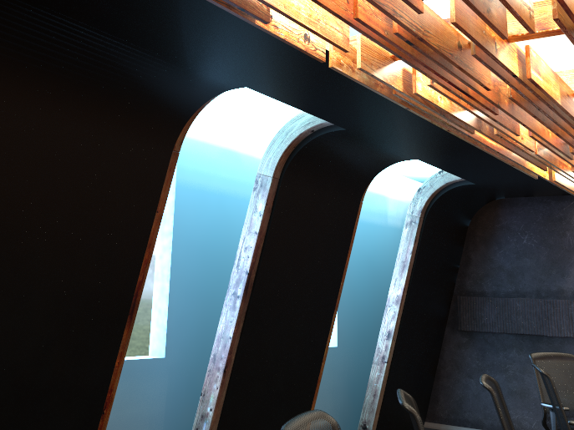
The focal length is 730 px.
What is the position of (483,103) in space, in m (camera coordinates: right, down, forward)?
(1.29, -0.73, 4.85)

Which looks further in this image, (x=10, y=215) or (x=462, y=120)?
(x=462, y=120)

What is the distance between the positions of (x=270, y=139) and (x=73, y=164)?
4.25m

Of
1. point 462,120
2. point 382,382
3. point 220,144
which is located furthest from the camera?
point 382,382

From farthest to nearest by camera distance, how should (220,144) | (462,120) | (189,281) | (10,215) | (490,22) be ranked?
(220,144), (189,281), (462,120), (10,215), (490,22)

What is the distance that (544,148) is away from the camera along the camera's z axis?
6.71 m

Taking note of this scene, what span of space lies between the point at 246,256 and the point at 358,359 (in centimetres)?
424

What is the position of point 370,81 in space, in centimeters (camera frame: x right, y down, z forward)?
(52, -83, 454)

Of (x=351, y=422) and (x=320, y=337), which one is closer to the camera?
(x=320, y=337)

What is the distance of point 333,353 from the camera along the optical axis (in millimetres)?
9717

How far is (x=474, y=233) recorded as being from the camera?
417 inches

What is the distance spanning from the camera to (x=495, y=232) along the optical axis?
1044cm

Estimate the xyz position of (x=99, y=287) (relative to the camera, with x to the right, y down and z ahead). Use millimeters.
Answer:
(-1278, 491, 5056)

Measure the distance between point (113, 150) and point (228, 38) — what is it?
1288mm

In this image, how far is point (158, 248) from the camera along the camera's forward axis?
7.21 meters

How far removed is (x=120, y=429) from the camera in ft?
21.4

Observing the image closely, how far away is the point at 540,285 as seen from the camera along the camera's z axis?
10.1 metres

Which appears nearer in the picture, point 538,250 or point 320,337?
point 320,337

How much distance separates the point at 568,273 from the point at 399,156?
3.74 m

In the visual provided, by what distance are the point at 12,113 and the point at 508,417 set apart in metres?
3.54

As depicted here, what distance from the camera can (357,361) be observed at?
10.2 metres

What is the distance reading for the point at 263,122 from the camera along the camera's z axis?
8.37m

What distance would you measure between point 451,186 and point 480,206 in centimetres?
149
